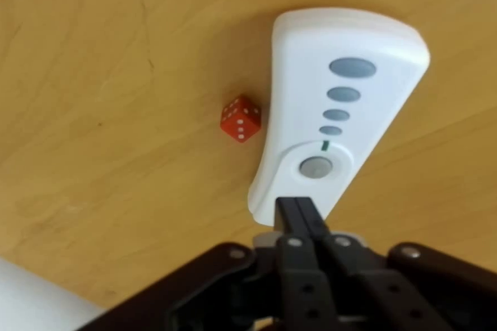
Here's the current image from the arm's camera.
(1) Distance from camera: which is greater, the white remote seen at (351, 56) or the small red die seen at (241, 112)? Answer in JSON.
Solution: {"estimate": "small red die"}
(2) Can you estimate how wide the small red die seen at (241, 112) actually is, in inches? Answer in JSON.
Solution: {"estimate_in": 0.8}
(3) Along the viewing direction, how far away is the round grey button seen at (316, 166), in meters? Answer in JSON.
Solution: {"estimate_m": 0.193}
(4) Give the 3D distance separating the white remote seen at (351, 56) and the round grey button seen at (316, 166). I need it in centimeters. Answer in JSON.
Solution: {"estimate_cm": 5.6}
